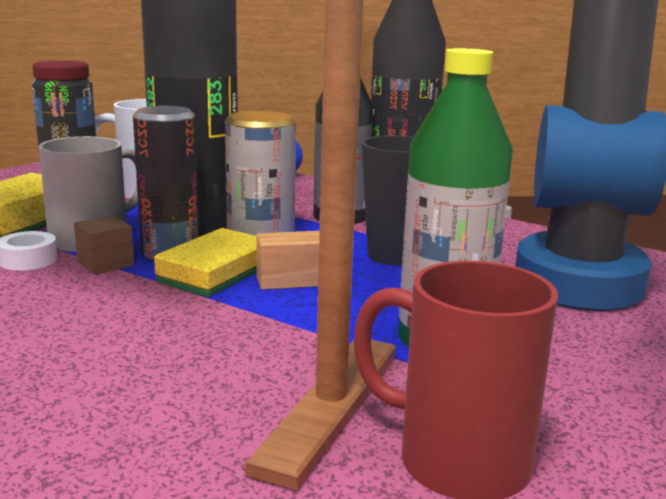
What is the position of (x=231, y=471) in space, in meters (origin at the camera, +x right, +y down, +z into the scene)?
(-0.054, 0.118, 0.407)

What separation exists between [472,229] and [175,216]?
0.28 meters

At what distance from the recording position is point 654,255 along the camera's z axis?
2.444 feet

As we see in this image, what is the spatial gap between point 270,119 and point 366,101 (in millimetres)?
123

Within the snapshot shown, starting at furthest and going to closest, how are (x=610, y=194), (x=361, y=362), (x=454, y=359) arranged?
(x=610, y=194) → (x=361, y=362) → (x=454, y=359)

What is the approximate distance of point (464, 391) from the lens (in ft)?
1.21

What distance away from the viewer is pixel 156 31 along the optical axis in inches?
27.11

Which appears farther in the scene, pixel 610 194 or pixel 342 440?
pixel 610 194

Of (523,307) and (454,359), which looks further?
(523,307)

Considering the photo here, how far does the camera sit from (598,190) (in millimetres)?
595

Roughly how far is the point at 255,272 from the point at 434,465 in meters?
0.31

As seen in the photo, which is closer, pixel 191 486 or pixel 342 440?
pixel 191 486

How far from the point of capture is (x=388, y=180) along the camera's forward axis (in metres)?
0.66

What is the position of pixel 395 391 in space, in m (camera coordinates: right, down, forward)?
(0.035, 0.080, 0.433)

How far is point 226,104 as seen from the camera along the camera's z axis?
2.377 ft

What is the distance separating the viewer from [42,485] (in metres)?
0.39

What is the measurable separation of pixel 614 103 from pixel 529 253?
137mm

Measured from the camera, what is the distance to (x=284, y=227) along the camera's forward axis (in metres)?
0.73

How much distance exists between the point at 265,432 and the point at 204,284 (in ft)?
0.66

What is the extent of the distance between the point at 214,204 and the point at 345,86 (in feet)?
1.24

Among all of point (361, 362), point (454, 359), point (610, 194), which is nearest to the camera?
point (454, 359)

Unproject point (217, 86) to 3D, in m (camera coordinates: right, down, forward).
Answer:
(-0.107, -0.152, 0.711)

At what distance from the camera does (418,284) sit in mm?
385
